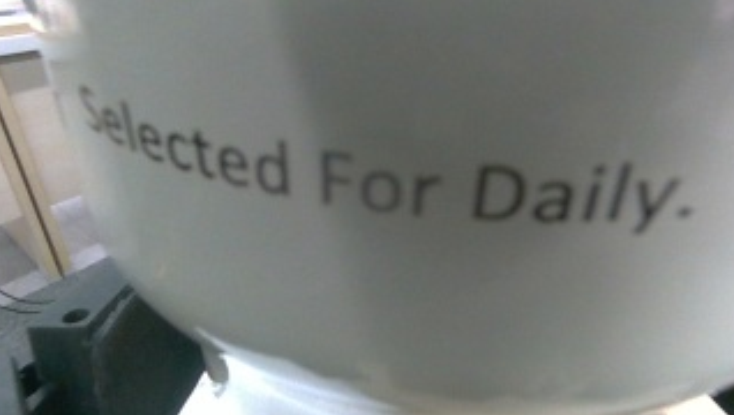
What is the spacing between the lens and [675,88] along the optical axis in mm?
37

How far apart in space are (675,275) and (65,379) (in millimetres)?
76

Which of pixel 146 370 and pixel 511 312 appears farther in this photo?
pixel 146 370

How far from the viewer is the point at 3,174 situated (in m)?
1.333

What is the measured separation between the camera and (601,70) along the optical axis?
0.036 meters

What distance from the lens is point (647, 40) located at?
36 mm

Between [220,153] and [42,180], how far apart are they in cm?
163.1

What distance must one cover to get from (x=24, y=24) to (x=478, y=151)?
5.063ft

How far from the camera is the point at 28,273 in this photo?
5.097 feet

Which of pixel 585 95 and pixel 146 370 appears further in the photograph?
pixel 146 370

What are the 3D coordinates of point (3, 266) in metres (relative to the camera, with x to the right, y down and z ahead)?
(-1.110, 0.180, 1.568)

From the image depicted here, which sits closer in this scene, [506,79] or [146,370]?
[506,79]

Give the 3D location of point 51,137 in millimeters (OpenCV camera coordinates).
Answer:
(-861, -193, 1394)

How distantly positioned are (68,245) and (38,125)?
43.2cm

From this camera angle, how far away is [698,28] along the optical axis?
0.116 ft

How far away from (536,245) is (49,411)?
0.220 feet

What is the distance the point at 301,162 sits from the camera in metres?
0.043

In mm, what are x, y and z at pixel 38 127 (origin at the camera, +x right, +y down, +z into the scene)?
(-874, -213, 1356)

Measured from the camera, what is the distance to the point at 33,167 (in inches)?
54.31

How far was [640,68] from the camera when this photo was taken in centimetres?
3.6

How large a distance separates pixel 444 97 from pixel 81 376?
6.3 cm
